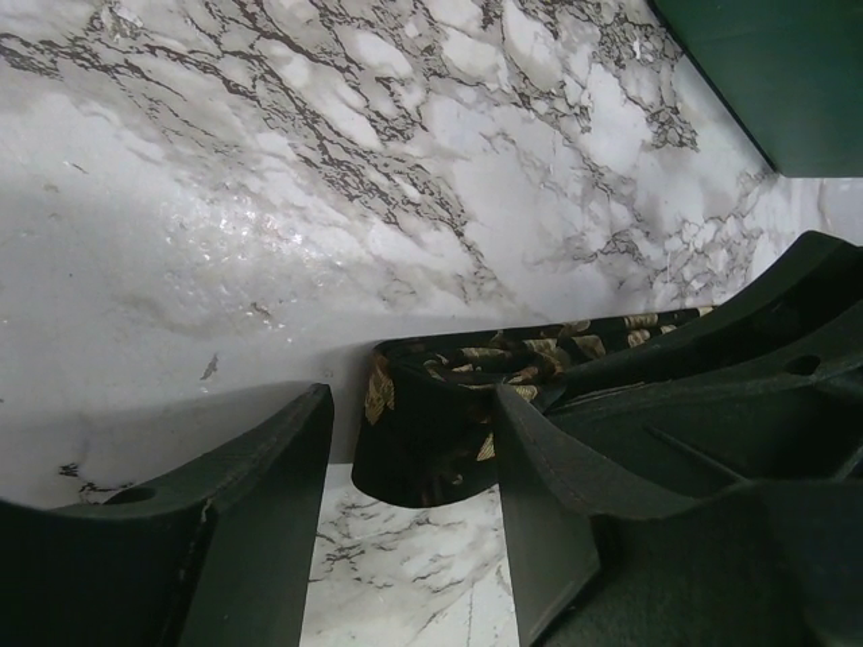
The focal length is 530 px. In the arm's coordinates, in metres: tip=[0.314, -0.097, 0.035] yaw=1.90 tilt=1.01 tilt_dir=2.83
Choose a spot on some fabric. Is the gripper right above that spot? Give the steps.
Fabric: pixel (426, 444)
Spot straight below the gripper: (412, 396)
Offset right in the image: about 0.000 m
Offset up in the image: about -0.013 m
Image right, in the arm's axes = (cos(yaw), sin(yaw)) = (cos(1.90), sin(1.90)) = (-0.323, 0.946)
Image up, in the arm's axes = (-sin(yaw), cos(yaw)) = (-0.946, -0.323)
Move = offset right * image right + offset up * image up = 0.000 * (-0.323, 0.946) + (-0.013) * (-0.946, -0.323) = (0.012, 0.004) m
New position = tip + move = (0.314, -0.097) + (0.012, 0.004) = (0.326, -0.093) m
Length of the move = sqrt(0.012^2 + 0.004^2) = 0.013 m
Lined up (within 0.02 m)? 0.013 < 0.02, so yes
